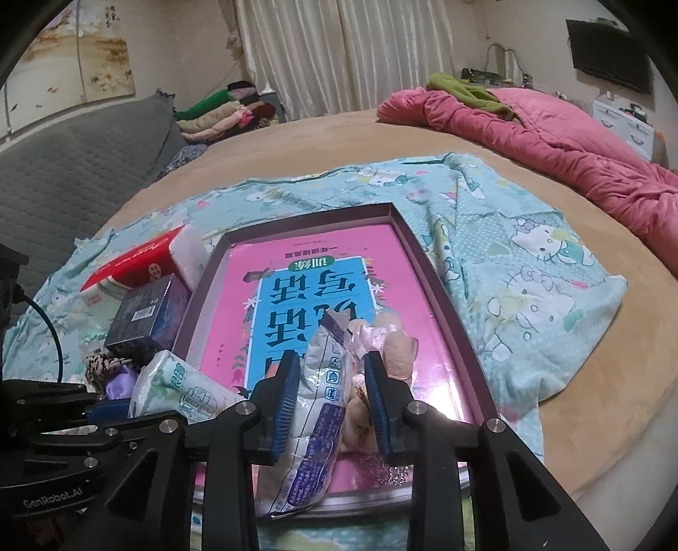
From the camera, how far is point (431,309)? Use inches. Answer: 8.5
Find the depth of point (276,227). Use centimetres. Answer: 32.3
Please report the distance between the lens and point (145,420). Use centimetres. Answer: 9.4
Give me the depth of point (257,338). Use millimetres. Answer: 222
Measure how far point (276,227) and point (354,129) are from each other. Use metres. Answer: 0.814
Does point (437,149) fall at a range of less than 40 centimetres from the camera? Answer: no
